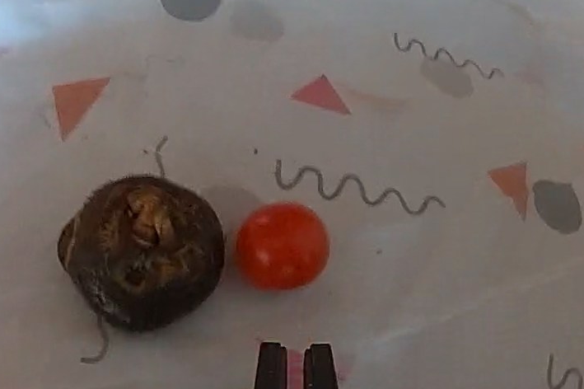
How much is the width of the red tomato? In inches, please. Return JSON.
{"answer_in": 1.1}
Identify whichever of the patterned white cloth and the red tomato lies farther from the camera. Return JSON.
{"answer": "patterned white cloth"}
